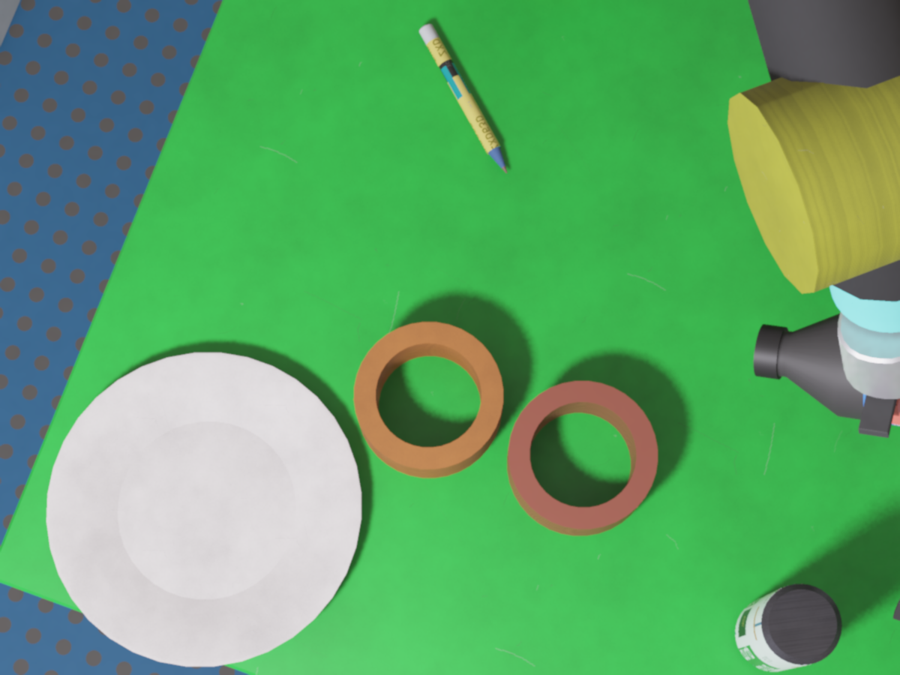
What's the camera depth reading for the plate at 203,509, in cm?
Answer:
142
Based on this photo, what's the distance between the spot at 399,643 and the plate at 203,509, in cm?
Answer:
17
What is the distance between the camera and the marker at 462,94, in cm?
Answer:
147
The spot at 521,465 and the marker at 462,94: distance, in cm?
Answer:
29
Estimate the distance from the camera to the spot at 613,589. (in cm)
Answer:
141
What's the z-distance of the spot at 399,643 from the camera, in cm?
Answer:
140
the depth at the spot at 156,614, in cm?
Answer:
140
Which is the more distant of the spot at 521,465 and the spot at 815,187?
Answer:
spot at 521,465
